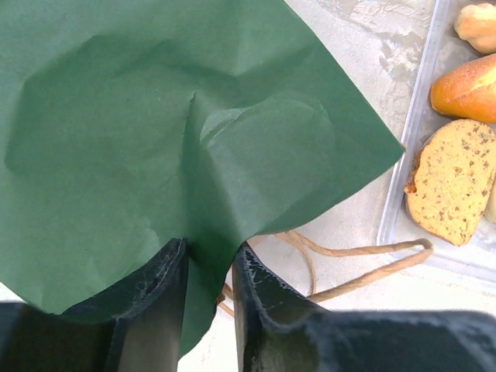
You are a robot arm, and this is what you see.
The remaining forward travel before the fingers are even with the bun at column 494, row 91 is 7in.
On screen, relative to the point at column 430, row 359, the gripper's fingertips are higher.
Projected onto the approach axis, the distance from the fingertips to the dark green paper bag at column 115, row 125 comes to 4in.
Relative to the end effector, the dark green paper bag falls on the left.
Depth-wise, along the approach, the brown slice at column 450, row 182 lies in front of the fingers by 5in.
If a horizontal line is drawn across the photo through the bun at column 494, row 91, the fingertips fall below it.
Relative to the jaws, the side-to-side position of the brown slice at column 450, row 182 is 8in to the right.
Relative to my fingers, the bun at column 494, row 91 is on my right.
